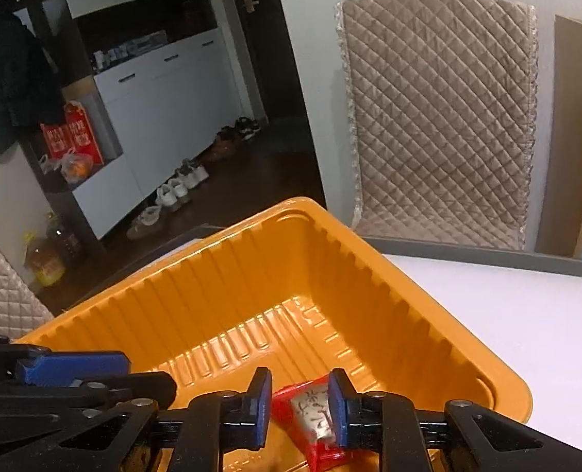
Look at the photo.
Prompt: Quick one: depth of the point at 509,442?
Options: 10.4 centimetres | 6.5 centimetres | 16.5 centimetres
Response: 6.5 centimetres

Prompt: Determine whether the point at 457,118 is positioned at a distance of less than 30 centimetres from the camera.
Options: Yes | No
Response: No

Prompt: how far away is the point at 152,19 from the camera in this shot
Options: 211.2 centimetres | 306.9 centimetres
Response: 211.2 centimetres

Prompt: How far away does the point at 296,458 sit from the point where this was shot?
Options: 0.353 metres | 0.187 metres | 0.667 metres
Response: 0.187 metres

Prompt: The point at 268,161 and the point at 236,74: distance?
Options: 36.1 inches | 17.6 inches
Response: 36.1 inches

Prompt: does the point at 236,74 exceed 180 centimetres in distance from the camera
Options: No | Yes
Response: Yes

